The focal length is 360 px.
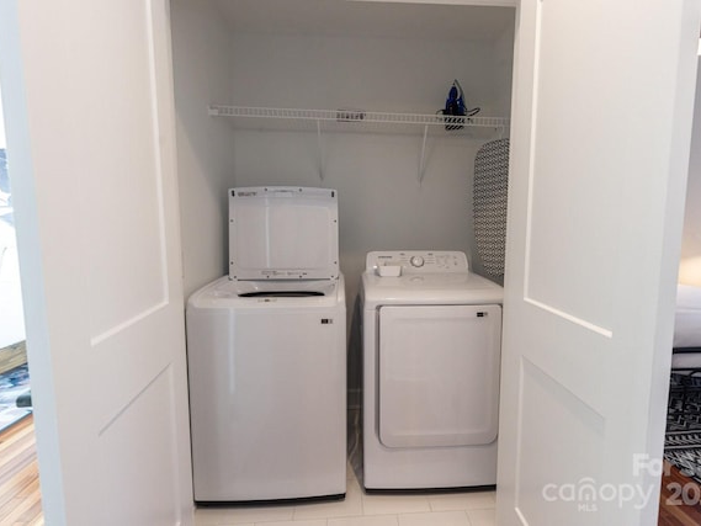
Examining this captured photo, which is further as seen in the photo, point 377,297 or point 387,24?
point 387,24

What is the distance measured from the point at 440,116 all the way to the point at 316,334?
1.38 metres

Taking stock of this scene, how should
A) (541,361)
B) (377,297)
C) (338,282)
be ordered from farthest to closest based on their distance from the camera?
(338,282)
(377,297)
(541,361)

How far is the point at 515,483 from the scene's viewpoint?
1.20m

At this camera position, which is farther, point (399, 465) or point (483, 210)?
point (483, 210)

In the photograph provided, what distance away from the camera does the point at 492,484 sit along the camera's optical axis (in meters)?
1.68

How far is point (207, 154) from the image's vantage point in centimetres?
186

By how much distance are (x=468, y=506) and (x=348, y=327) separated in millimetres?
1183

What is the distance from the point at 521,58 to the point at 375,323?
1.11m

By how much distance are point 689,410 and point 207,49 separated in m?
3.55

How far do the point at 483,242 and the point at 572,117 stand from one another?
3.96 feet

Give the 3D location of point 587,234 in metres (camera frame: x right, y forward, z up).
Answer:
(0.55, 0.82, 0.07)

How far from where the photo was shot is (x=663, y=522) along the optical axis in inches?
57.5

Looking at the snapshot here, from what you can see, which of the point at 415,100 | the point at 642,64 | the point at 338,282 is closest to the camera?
the point at 642,64

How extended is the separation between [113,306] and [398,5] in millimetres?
1961

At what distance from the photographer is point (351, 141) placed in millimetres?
2301

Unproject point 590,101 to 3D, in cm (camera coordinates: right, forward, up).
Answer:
(55, 80, 37)

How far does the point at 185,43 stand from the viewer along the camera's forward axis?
5.28ft

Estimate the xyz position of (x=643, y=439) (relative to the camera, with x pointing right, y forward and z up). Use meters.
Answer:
(0.57, 0.67, -0.34)

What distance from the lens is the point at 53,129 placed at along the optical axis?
626 mm

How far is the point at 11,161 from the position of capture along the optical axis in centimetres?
58

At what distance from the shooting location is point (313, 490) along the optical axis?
162cm

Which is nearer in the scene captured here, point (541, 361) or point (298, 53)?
point (541, 361)
